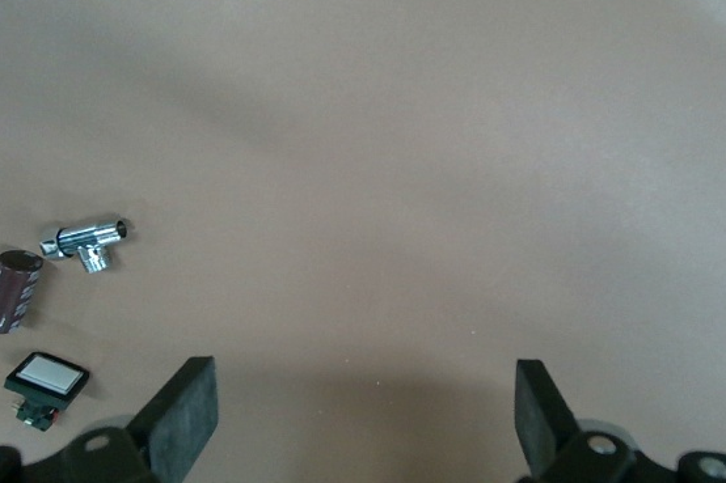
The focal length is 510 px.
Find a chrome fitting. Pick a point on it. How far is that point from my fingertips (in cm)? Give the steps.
Where the fingertips would meet: pixel (365, 387), depth ≈ 16.4 cm
Chrome fitting: pixel (88, 241), depth ≈ 38.8 cm
Ahead = object depth - fingertip depth = 38.8 - 16.4 = 22.4 cm
Right of the fingertips ≈ -22.8 cm
Down from the fingertips ≈ -2.7 cm
Distance = √(ahead² + right² + down²) = √(22.4² + (-22.8)² + (-2.7)²) = 32.1 cm
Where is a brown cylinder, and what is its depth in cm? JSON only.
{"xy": [7, 297], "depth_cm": 39.1}
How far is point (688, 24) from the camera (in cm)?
39.3
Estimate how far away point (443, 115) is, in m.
0.399
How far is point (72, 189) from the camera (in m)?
0.397
